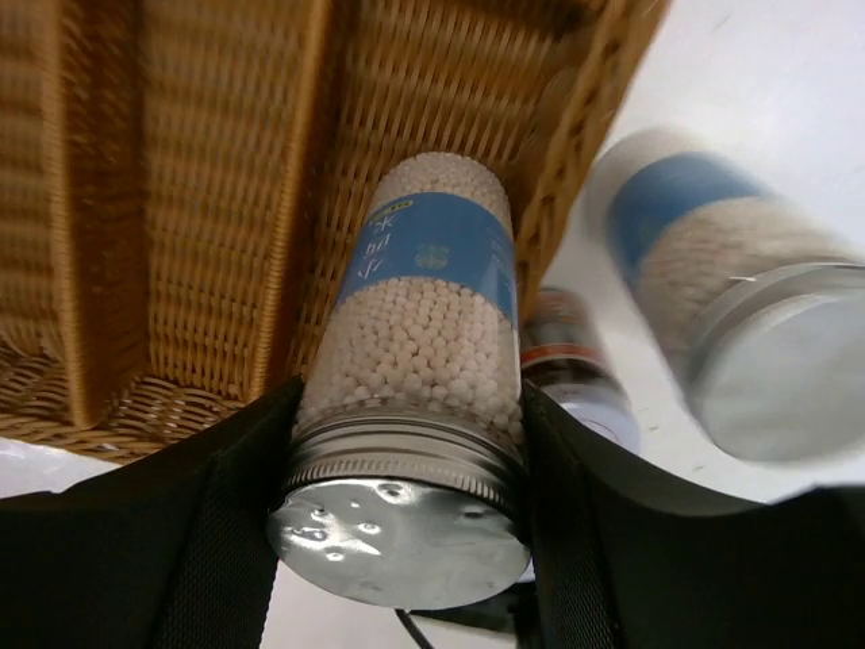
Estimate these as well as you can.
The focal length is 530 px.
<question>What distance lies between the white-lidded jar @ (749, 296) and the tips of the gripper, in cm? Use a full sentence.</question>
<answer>The Euclidean distance from the gripper fingertips to the white-lidded jar @ (749, 296) is 9.1 centimeters.</answer>
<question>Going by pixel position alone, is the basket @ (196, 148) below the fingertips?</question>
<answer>No.</answer>
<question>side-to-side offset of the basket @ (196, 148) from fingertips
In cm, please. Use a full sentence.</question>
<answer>The sideways correction needed to align the end effector with the basket is 10.5 centimeters to the left.</answer>
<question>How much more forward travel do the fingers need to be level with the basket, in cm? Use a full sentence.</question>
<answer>Only counting the approach direction, the basket is forward of the fingertip plane by 14.0 centimeters.</answer>
